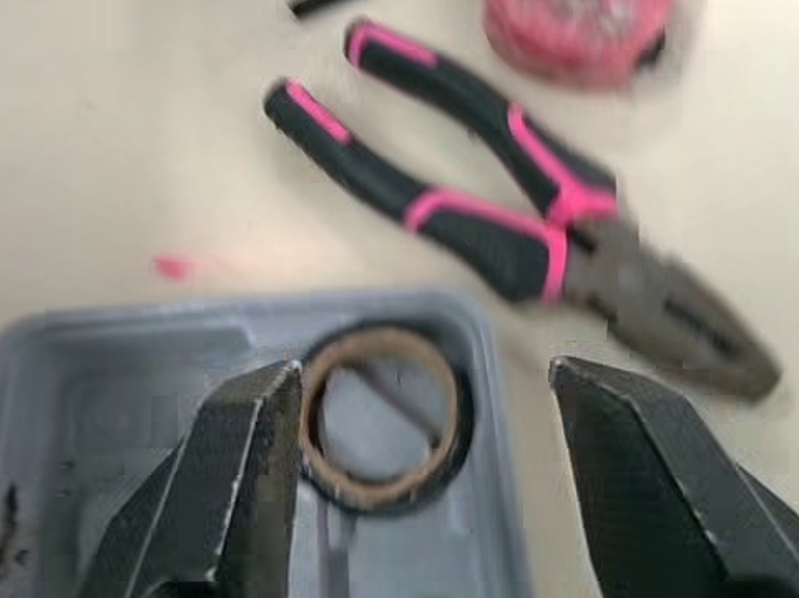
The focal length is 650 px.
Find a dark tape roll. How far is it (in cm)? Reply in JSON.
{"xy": [394, 495], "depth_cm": 14.2}
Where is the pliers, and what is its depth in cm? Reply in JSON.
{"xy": [583, 254], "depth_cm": 16.5}
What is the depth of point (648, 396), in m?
0.076
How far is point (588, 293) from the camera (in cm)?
16.0
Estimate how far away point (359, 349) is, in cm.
15.2
